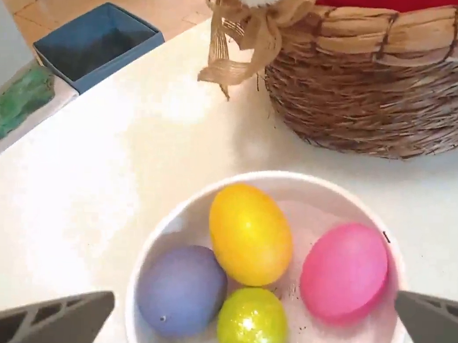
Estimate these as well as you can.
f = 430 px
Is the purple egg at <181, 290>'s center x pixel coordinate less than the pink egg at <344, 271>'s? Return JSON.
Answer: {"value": "yes"}
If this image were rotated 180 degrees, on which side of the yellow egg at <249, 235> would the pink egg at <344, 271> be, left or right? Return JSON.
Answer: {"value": "left"}
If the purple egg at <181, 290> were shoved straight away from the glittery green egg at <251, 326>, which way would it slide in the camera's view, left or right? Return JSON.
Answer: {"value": "left"}
